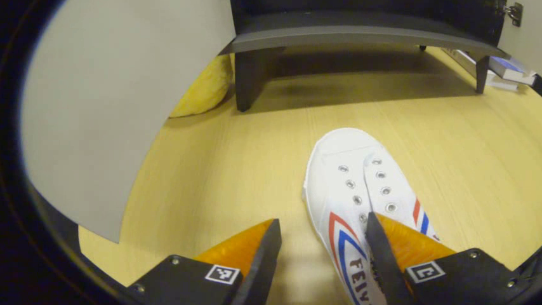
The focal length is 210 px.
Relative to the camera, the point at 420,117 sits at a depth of two hundred twenty-one millimetres.
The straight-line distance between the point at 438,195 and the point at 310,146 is one hundred fifty-nine millimetres.
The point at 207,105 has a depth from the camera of three hundred two millimetres.
